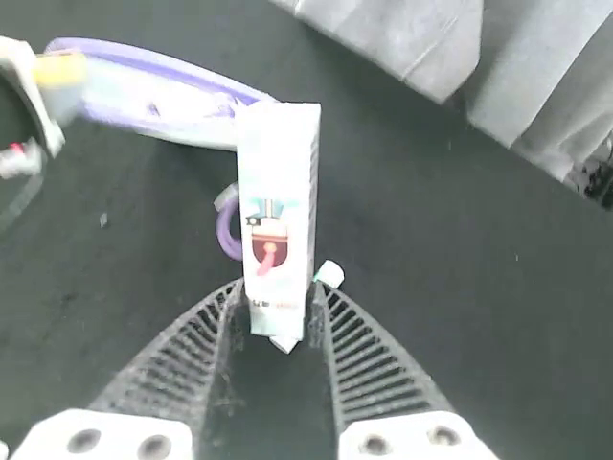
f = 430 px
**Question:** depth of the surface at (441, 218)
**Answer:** 41.6 centimetres

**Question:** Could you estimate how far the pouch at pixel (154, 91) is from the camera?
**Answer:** 24.8 centimetres

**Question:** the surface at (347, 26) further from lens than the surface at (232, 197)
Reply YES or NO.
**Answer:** YES

